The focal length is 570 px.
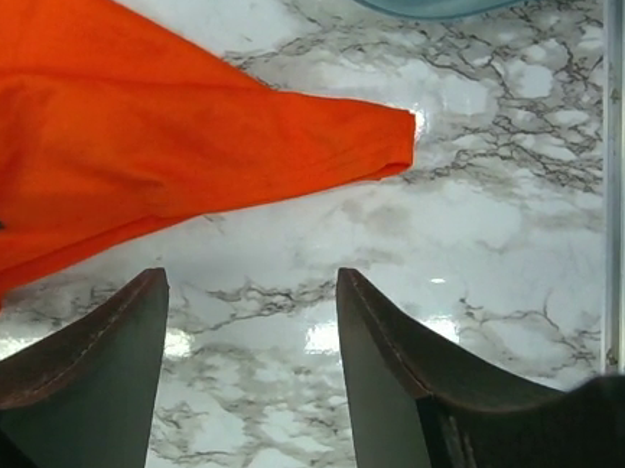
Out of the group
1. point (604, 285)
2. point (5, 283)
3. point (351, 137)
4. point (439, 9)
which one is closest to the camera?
point (439, 9)

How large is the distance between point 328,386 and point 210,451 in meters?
0.092

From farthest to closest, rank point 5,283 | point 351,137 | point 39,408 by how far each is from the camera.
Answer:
point 5,283 → point 351,137 → point 39,408

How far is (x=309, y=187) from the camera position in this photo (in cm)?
35.2

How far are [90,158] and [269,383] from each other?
187 mm

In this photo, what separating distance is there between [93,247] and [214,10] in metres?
0.171

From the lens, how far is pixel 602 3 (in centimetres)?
35.8

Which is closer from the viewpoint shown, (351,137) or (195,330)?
(351,137)

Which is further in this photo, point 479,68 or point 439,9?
point 479,68

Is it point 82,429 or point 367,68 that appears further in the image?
point 367,68

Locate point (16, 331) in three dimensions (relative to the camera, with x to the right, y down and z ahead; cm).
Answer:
(-20.1, 6.6, 37.3)

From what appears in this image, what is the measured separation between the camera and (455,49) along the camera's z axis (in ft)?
1.175

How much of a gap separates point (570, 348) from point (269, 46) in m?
0.275

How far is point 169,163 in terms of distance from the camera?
34.6 centimetres

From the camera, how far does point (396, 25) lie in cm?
35.6

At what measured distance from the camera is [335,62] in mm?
358

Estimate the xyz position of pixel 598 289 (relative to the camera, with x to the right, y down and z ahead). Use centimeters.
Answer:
(18.3, 3.5, 37.6)

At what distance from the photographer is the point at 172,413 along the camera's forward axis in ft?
1.248

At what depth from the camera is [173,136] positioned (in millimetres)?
344

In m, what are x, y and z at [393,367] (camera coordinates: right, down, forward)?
(0.012, 0.020, 0.086)

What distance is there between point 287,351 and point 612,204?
0.229 m

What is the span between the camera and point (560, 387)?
15.43 inches

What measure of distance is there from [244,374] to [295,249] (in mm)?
90
